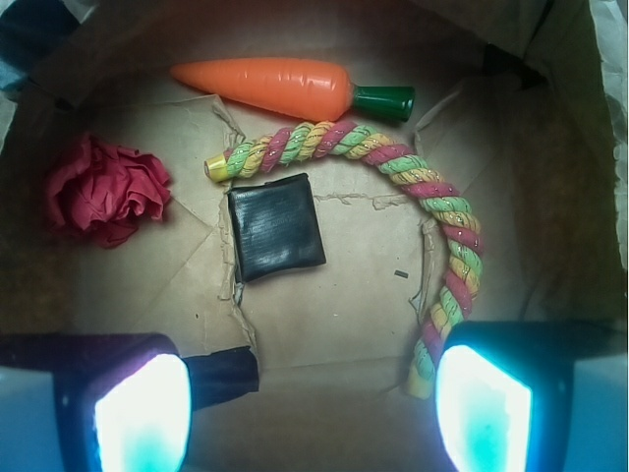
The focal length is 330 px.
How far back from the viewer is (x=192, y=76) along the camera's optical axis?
164 millimetres

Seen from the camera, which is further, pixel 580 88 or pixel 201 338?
pixel 201 338

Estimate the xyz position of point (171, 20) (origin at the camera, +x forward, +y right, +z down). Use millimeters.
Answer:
(143, -59, -103)

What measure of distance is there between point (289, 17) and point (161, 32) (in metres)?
0.062

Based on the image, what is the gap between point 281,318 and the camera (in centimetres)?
17.0

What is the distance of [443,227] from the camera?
0.164 m

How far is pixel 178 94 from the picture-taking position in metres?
0.170

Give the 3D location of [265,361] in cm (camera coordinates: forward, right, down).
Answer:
(16.9, -1.7, 6.3)

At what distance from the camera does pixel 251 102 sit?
0.540 ft

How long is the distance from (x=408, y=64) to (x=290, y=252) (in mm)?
119

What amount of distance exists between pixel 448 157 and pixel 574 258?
0.254ft

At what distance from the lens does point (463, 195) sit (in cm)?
16.9

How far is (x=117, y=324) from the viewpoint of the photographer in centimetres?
16.9

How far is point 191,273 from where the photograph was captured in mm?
169

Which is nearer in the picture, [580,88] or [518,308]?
[580,88]

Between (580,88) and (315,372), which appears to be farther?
(315,372)

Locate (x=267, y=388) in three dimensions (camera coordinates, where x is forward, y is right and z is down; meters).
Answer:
(0.168, -0.016, 0.078)

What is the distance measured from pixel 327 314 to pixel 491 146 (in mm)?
126

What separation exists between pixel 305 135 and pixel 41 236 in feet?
0.453

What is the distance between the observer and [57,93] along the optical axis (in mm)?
136

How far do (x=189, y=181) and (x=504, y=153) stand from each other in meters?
0.170
